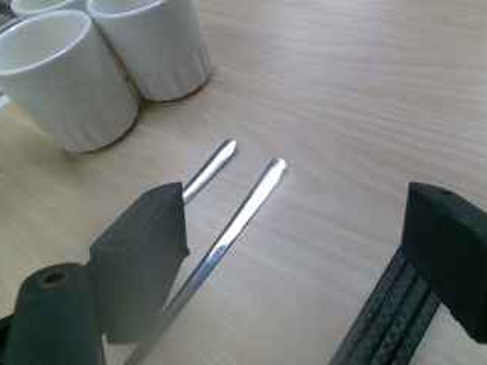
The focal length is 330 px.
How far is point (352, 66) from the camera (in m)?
0.23
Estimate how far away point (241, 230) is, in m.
0.17
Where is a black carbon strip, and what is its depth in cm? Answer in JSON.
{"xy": [384, 336], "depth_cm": 13.0}
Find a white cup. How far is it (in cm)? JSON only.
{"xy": [44, 61], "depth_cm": 16.8}
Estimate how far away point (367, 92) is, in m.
0.21
